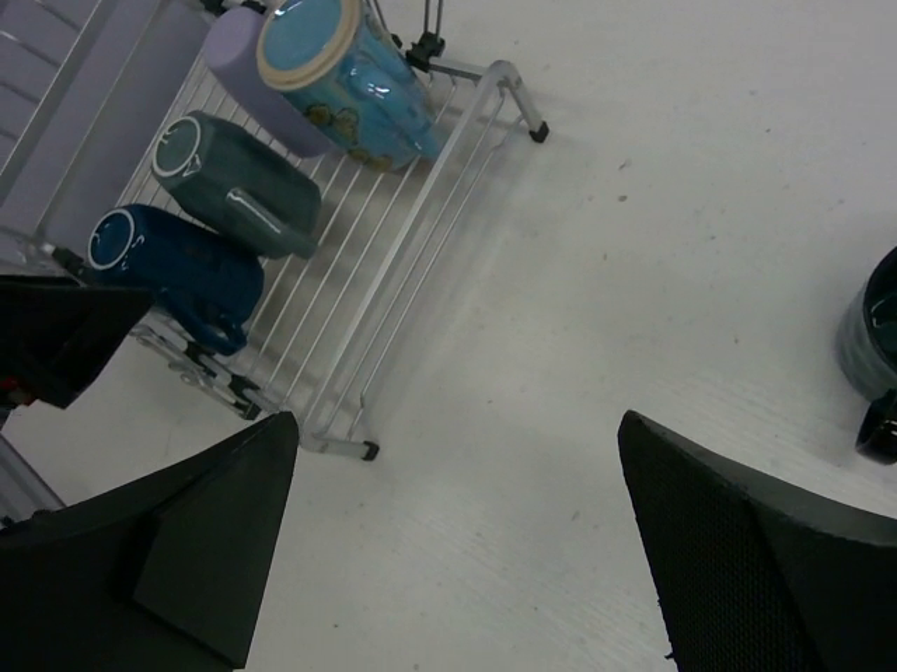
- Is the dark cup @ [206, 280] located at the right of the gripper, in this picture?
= no
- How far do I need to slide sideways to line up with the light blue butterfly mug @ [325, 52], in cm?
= 8.2 to the left
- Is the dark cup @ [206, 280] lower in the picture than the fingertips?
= no
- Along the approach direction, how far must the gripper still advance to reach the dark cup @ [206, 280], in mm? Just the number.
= 222
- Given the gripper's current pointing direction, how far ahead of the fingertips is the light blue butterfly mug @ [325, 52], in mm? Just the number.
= 274
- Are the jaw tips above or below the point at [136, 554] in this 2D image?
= above
